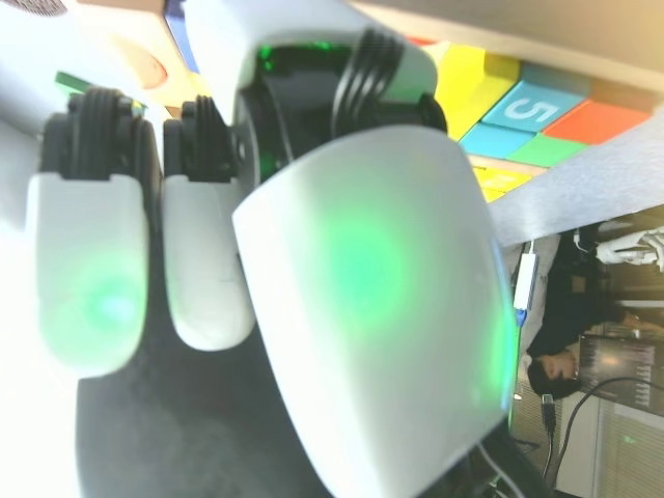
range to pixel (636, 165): 0.237 m.
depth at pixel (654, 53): 0.110 m.
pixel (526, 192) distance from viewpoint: 0.320 m.
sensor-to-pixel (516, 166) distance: 0.191 m.
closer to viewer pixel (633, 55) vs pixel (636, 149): Pixel (633, 55).
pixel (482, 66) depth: 0.120 m.
